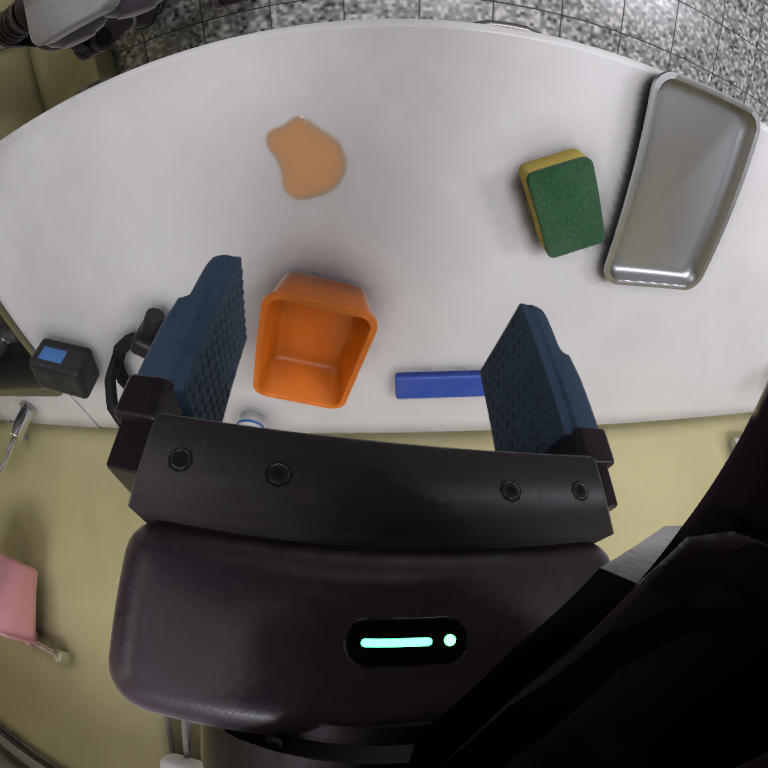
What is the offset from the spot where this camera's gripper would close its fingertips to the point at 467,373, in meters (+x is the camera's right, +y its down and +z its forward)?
(0.117, 0.008, 0.381)

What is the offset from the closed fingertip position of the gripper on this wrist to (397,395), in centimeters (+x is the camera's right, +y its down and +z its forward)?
(2.2, 3.9, 41.2)

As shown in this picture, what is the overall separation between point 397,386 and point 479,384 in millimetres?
115

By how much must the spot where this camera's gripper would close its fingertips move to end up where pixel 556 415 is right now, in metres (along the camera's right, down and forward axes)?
(0.049, 0.031, -0.034)

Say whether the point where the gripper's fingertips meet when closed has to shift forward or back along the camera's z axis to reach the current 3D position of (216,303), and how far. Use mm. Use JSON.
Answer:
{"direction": "back", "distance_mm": 37}

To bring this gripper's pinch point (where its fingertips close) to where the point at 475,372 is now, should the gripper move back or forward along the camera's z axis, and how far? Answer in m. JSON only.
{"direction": "forward", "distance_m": 0.382}

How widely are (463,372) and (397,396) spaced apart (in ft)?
0.329

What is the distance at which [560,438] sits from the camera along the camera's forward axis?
0.304 feet

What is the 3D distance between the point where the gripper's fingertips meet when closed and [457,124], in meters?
0.248

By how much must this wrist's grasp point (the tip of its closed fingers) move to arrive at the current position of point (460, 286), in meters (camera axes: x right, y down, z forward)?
(0.087, -0.086, 0.277)

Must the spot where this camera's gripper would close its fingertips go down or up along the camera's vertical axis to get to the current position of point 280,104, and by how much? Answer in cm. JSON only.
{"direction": "up", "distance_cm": 21.0}

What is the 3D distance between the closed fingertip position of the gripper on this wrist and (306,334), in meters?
0.345

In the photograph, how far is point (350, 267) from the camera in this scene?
38.7 centimetres

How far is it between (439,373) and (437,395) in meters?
0.041

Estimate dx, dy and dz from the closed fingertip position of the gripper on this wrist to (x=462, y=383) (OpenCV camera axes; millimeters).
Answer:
(111, 22, 390)

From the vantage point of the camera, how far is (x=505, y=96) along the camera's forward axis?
24.2cm

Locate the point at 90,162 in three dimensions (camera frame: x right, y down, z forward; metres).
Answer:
(-0.298, -0.225, 0.257)

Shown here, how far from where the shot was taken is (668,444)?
610mm

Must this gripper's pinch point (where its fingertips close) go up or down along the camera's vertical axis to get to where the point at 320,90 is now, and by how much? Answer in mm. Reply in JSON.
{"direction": "up", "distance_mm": 216}

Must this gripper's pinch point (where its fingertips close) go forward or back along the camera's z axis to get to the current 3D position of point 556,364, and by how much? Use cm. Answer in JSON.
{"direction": "back", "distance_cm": 2.4}
